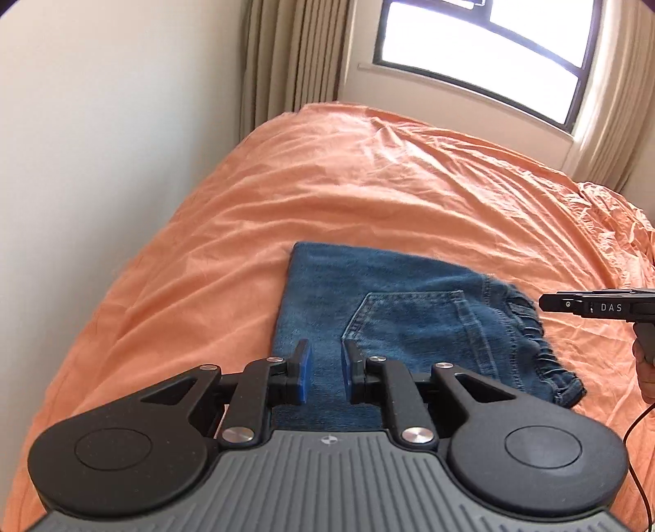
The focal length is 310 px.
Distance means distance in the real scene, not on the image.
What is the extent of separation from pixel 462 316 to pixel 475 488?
0.276 metres

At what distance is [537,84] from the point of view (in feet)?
4.336

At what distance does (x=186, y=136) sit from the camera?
40.65 inches

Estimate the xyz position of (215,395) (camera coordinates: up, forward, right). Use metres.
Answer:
(-0.038, 0.083, -0.035)

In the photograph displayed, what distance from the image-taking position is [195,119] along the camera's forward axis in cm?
105.6

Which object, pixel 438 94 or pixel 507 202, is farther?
pixel 438 94

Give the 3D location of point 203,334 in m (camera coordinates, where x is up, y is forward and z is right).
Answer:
(-0.057, 0.262, -0.117)

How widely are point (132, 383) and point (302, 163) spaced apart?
437mm

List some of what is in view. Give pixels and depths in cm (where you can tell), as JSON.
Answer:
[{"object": "bright window", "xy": [483, 49]}, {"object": "orange bedspread", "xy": [368, 184], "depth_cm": 52.1}, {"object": "pale wall", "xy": [102, 143], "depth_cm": 60.0}, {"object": "thin cable", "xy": [626, 435]}]

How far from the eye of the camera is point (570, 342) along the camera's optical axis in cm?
34.3

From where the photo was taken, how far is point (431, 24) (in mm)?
1242

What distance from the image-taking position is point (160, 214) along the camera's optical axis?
3.299 feet

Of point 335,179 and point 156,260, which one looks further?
point 335,179

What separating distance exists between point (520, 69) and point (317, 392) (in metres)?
2.111

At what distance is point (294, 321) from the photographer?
279mm

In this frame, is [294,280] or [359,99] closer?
[294,280]

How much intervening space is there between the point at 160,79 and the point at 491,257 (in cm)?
106.7

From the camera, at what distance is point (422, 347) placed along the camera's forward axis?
0.873ft
